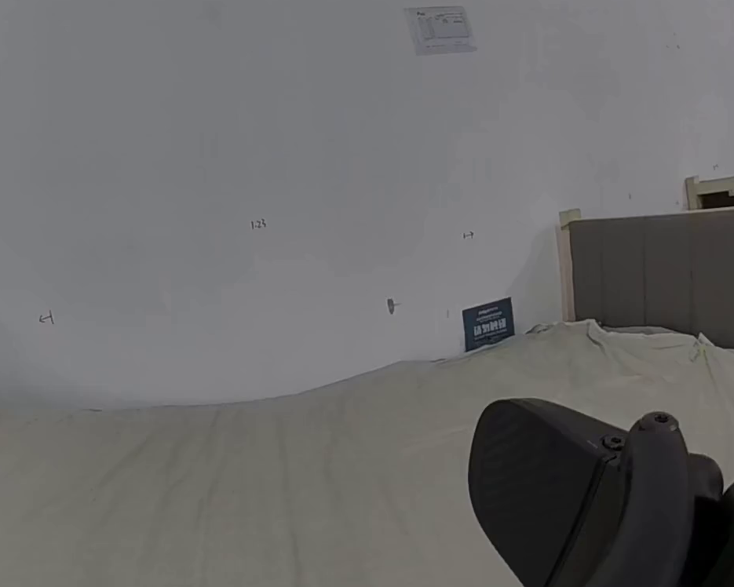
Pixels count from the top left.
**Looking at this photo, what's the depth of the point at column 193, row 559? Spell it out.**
Fifty-two centimetres.

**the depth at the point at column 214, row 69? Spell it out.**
One hundred six centimetres.

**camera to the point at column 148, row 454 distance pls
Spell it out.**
Eighty-one centimetres.

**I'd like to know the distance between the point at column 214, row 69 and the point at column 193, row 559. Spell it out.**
One hundred fifteen centimetres.

